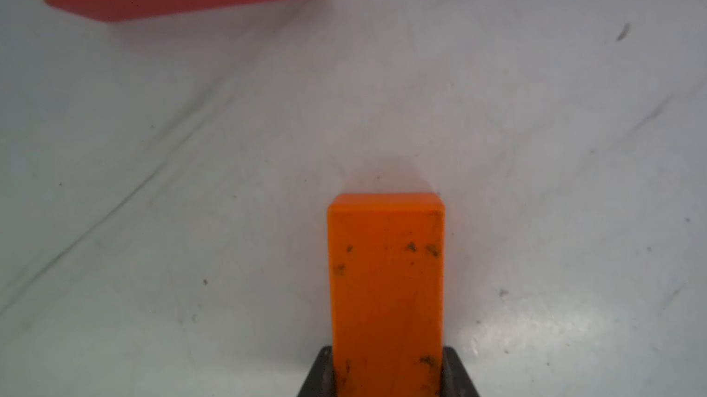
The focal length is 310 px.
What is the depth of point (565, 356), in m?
0.09
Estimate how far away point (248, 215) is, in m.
0.09
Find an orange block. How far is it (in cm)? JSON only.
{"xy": [400, 391], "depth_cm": 7.9}
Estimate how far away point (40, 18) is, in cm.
7.7
